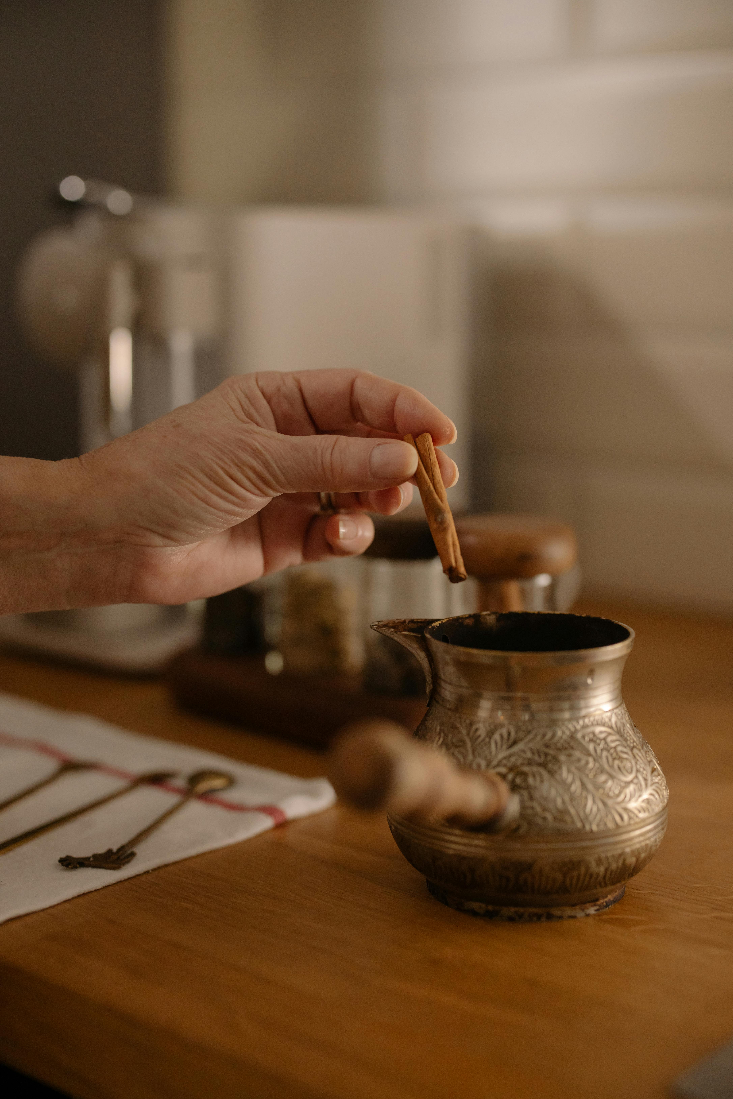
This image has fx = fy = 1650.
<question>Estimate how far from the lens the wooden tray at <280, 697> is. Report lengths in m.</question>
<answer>~0.775 meters</answer>
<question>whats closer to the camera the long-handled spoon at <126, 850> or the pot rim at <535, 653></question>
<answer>the pot rim</answer>
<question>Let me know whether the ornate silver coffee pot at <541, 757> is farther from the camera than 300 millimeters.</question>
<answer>yes</answer>
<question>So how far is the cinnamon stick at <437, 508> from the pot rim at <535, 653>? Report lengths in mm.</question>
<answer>~75 millimeters</answer>
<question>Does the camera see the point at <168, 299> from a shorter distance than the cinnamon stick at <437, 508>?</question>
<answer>no</answer>
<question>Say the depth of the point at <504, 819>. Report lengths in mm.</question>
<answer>~521 millimeters</answer>
